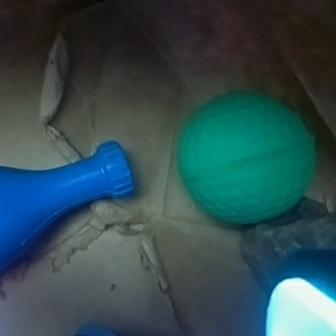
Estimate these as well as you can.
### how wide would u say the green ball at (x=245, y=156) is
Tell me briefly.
Around 40 mm across.

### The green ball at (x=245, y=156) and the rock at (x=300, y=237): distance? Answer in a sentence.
They're about 27 mm apart.

